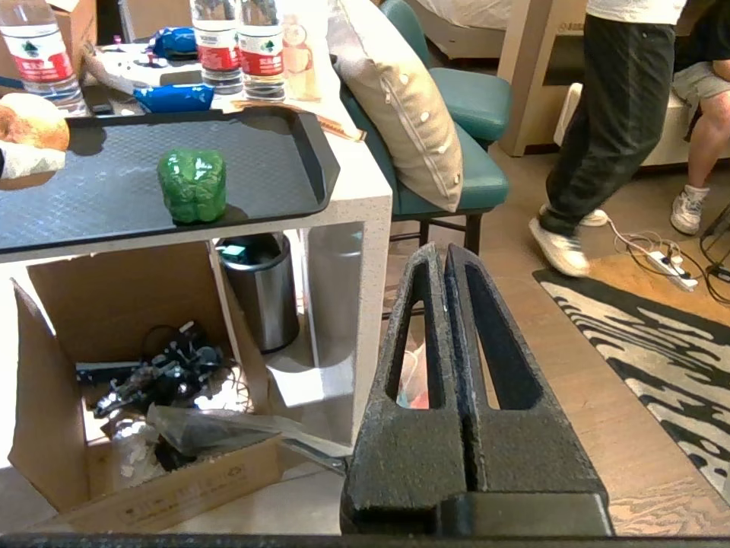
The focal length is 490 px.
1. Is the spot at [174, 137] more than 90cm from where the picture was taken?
No
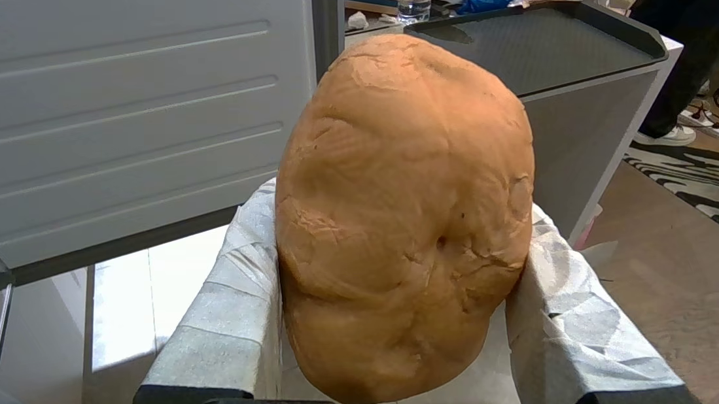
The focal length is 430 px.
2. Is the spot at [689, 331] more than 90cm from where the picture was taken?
Yes
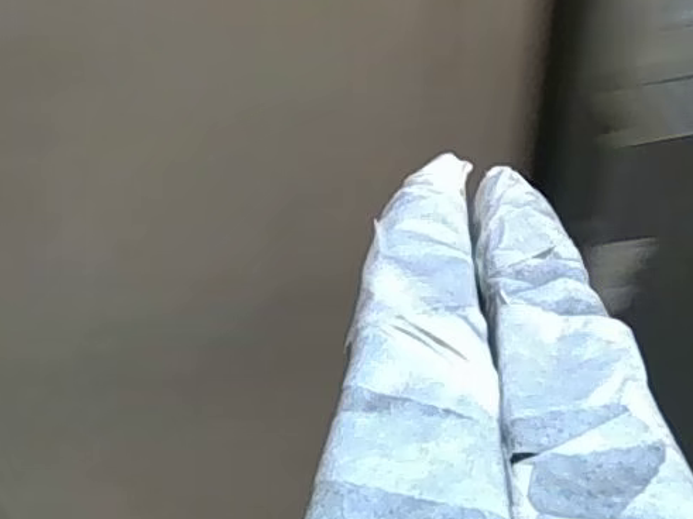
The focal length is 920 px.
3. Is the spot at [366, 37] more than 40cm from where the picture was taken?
Yes
